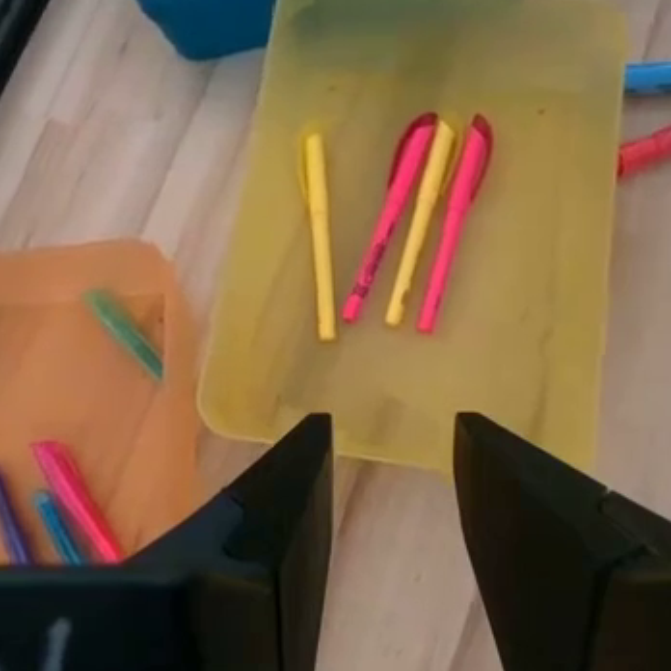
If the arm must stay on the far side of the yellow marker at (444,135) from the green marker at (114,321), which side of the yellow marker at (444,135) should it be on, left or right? right
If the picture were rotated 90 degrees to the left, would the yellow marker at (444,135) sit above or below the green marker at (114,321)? above
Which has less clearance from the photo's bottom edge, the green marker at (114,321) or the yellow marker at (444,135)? the green marker
